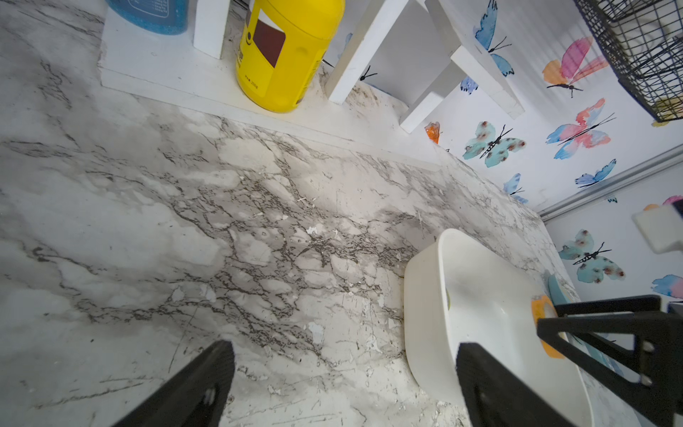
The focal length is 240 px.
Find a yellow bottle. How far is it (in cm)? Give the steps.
Position in the image: (290, 29)
Opposite edges: (241, 40), (322, 58)
Apparent size = √((322 - 241)² + (58 - 40)²) = 83 px
True size ≈ 7.3 cm
Distance = focal length × true size / apparent size = 240 × 7.3 / 83 = 21.1 cm
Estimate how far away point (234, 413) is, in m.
0.15
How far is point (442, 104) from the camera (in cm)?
49.1
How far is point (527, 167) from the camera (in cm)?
61.7
